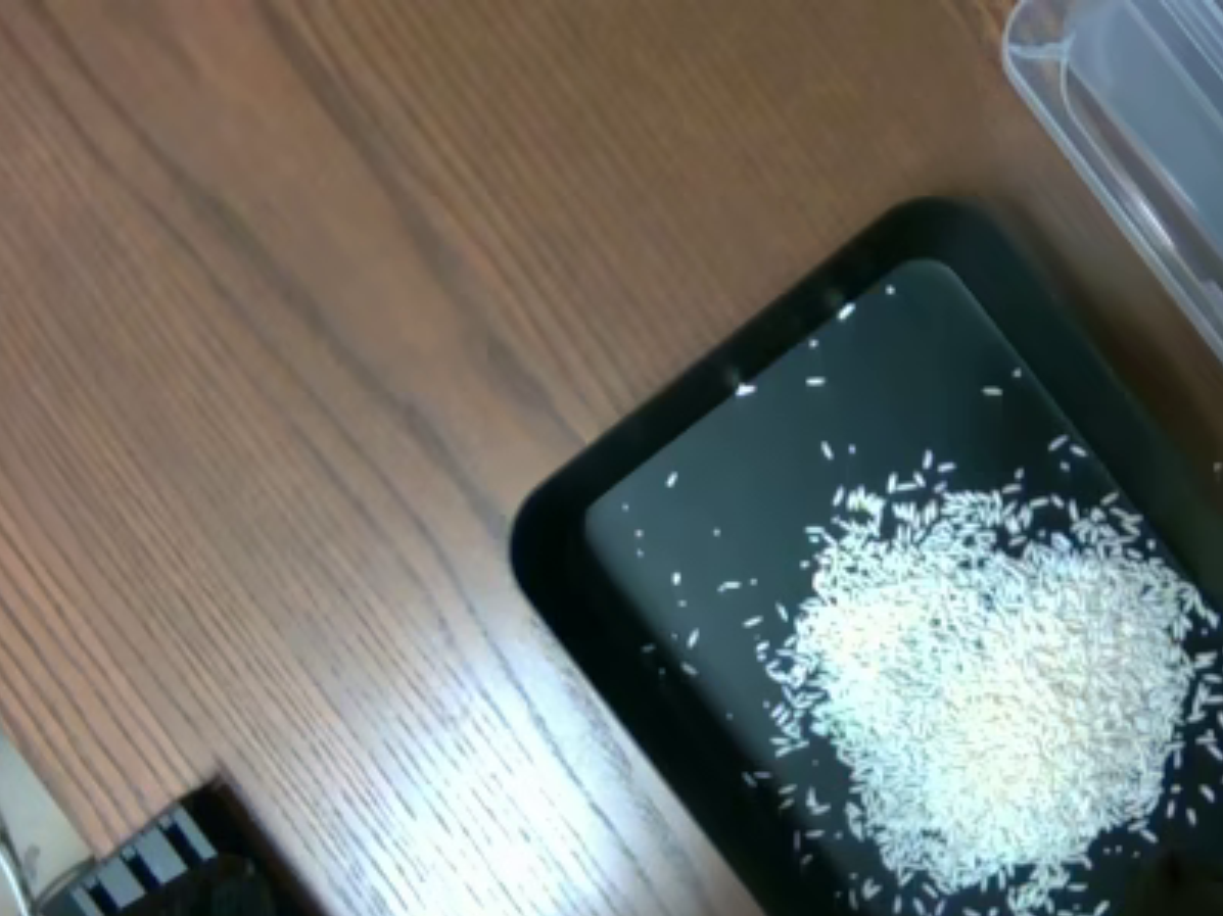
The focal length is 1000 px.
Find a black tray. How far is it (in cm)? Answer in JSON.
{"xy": [660, 531], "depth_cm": 35.6}
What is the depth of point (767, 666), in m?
0.354
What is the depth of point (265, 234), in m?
0.371
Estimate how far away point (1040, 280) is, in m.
0.326
